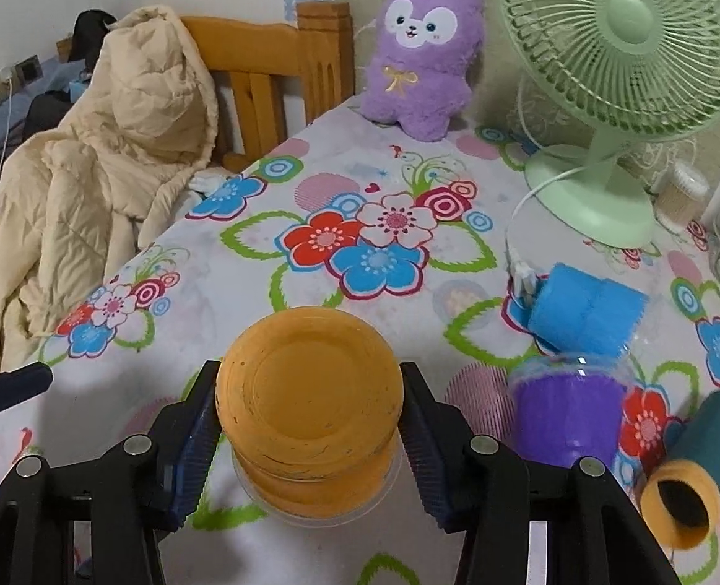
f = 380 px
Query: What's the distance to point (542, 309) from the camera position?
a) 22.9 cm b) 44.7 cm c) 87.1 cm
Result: a) 22.9 cm
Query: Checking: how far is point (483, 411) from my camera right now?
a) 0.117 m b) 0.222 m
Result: b) 0.222 m
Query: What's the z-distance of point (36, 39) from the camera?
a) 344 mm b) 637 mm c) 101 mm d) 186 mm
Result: b) 637 mm
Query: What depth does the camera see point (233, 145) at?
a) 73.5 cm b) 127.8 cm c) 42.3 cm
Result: a) 73.5 cm
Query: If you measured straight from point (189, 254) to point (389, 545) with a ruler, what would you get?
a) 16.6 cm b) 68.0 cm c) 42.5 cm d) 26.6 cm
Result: d) 26.6 cm
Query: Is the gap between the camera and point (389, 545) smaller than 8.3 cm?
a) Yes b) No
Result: b) No
